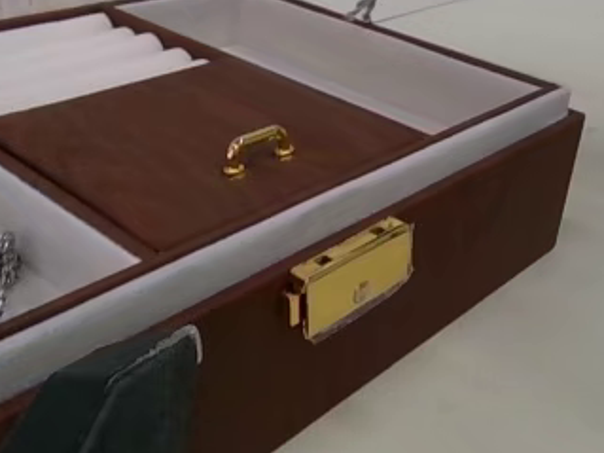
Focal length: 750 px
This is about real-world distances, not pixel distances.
[INFO] point column 29, row 387 distance from point column 512, row 224: 14.9 cm.
[INFO] point column 531, row 353 distance from point column 105, row 112: 13.3 cm.
[INFO] point column 572, row 370 distance from point column 425, row 241: 5.8 cm.
[INFO] farther from camera (point column 178, row 179 vs point column 531, row 353): Point column 531, row 353.
[INFO] closer one (point column 29, row 387, point column 105, row 112): Point column 29, row 387.
[INFO] camera depth of point column 512, row 224: 22.3 cm.
[INFO] distance from camera to point column 425, row 241: 19.1 cm.
[INFO] distance from camera to point column 572, row 370: 20.1 cm.
